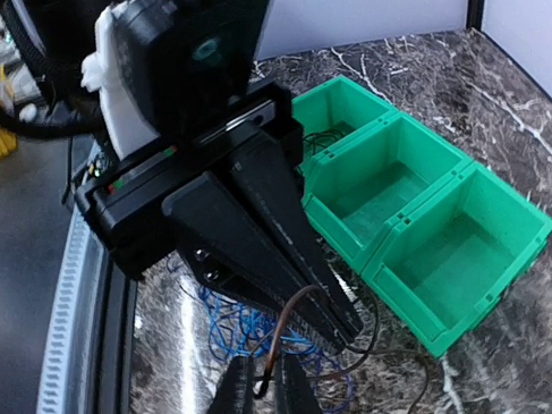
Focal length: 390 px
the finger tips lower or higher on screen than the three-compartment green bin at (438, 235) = lower
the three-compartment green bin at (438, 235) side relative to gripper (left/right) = right
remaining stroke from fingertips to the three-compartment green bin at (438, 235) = 29.3cm
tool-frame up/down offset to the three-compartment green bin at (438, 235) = down 16.3cm
